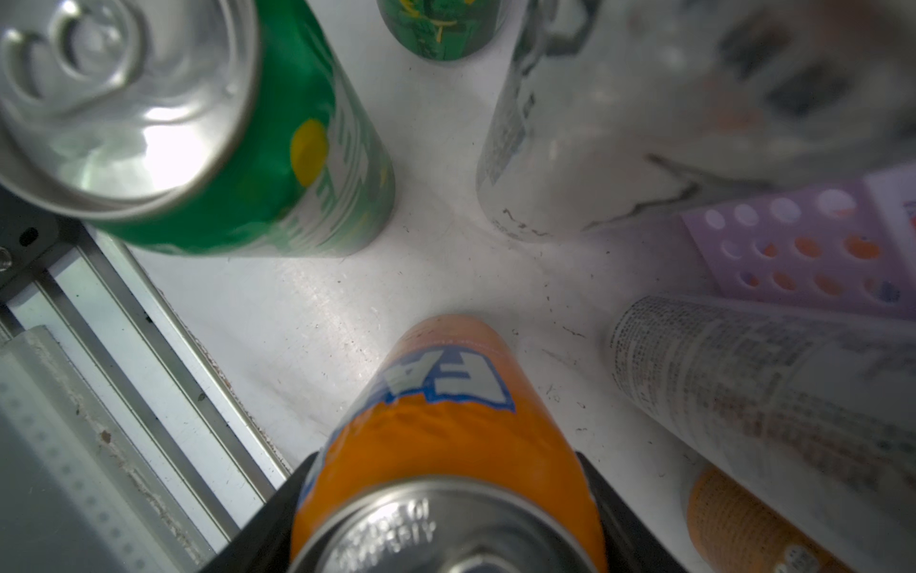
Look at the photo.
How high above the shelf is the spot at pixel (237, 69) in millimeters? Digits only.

113

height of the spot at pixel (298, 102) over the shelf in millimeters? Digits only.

105

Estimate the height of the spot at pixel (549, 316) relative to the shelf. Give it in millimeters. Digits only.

0

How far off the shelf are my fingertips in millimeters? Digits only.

76

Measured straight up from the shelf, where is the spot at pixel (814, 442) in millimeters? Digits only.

97

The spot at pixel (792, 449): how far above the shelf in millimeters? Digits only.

94

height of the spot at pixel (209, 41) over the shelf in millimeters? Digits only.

114

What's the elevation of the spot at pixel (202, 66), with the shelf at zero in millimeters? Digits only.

114

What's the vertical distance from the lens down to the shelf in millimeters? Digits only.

167

